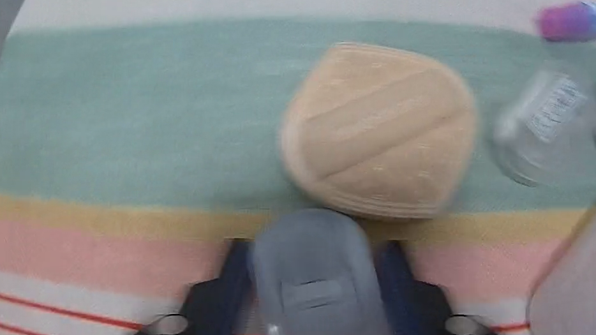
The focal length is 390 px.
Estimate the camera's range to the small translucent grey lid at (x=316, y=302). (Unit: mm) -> 107 millimeters
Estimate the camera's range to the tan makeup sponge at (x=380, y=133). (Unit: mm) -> 125 millimeters
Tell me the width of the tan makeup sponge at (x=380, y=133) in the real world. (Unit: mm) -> 63 millimeters
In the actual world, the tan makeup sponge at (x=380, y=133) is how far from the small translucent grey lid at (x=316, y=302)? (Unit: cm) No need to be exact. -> 6 centimeters
